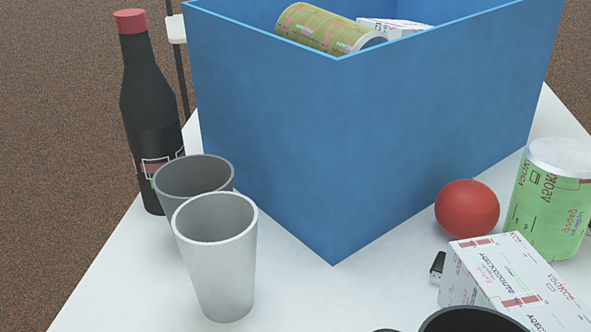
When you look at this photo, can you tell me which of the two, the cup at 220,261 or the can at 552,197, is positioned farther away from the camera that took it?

can

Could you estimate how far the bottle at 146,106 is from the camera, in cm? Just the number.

48.8

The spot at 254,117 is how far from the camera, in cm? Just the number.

50.0

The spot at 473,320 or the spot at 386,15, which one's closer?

spot at 473,320

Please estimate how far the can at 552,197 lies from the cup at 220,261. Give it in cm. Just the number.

31.0

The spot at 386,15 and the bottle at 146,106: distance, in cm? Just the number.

44.4

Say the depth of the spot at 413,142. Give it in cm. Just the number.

48.6

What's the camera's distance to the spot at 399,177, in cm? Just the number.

49.6

